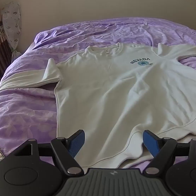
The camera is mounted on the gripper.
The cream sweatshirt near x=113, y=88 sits 15 in from the camera.
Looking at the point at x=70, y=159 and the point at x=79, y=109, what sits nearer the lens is the point at x=70, y=159.
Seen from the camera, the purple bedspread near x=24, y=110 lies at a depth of 12 in.
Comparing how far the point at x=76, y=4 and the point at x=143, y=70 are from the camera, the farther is the point at x=76, y=4.
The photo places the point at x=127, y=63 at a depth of 21 in.
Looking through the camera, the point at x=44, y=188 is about 2 in away.
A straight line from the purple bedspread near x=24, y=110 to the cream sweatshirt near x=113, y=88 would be 10 in long.
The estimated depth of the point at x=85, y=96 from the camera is 15 in.
